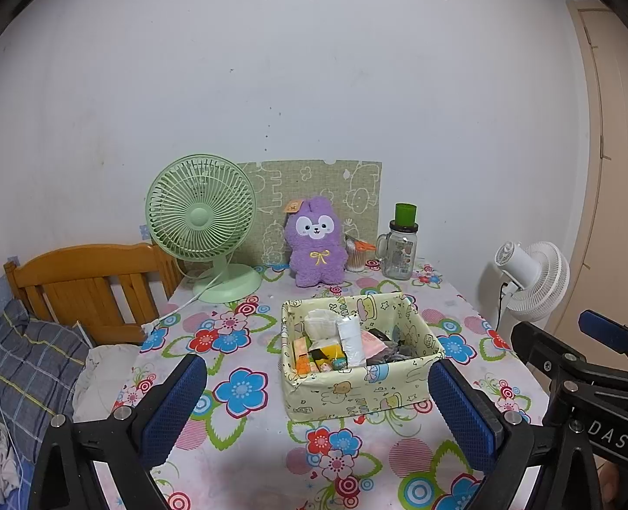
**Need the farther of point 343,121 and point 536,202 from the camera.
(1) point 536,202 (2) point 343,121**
1

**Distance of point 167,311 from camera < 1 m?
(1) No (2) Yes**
2

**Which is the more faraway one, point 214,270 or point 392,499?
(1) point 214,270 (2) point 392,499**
1

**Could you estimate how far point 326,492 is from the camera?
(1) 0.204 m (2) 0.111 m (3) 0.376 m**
1

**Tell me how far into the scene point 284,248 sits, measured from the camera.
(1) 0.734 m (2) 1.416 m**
1

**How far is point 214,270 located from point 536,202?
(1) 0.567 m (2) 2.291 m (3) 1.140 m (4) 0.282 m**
3

